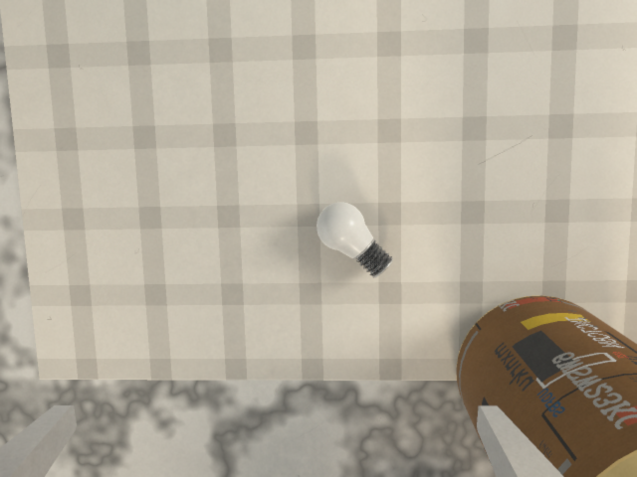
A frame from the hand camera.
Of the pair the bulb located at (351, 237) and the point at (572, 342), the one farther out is the bulb located at (351, 237).
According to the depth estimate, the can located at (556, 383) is 155 millimetres from the camera.
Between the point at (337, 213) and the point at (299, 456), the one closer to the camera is the point at (337, 213).
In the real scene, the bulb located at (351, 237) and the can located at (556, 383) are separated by 90 millimetres, point to point.
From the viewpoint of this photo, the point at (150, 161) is 232 millimetres away.
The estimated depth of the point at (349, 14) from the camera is 218 millimetres.
